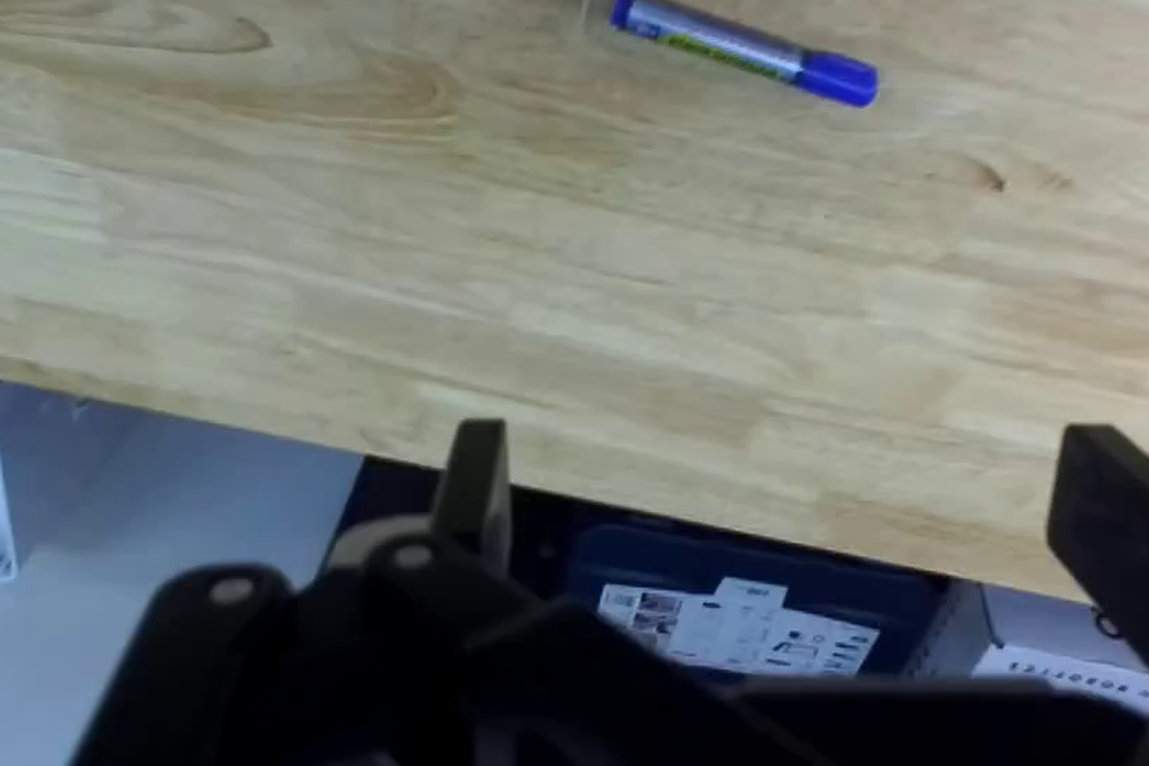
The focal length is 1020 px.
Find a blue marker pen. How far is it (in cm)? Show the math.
Position in the image: (841, 79)
Endpoints: (612, 6), (877, 89)
Size in the image = √((877 - 612)² + (89 - 6)²) = 278 px
Real size ≈ 12.8 cm
Distance from the camera = focal length · real size / size in the image = 1020 · 12.8 / 278 = 47.0 cm
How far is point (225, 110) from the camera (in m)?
0.526
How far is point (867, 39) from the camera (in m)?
0.475
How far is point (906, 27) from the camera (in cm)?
47.0
